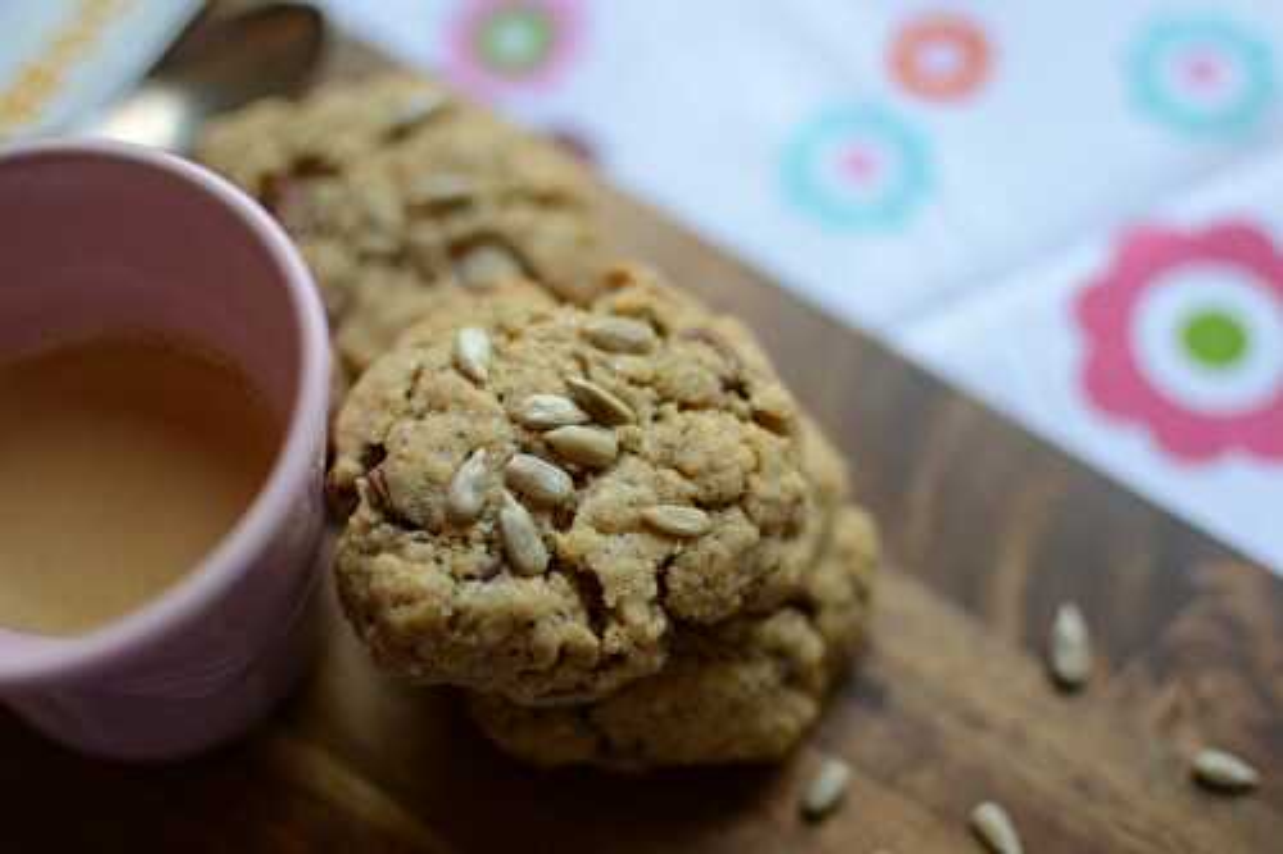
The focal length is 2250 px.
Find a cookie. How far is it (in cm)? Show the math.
Position in the image: (568, 493)
Edge pixels: (337, 560), (804, 427)
Size in pixels = sqrt((804 - 337)^2 + (560 - 427)^2) = 486 px
True size: about 6.3 cm
Depth = focal length * true size / size in pixels = 2250 * 6.3 / 486 = 29.2 cm
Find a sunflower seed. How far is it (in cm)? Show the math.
Position in the image: (522, 537)
Edge pixels: (504, 493), (537, 573)
Size in pixels = sqrt((537 - 504)^2 + (573 - 493)^2) = 87 px
True size: about 1.1 cm
Depth = focal length * true size / size in pixels = 2250 * 1.1 / 87 = 28.4 cm
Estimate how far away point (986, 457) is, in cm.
35.4
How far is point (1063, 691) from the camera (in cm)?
33.9
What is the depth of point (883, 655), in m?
0.34
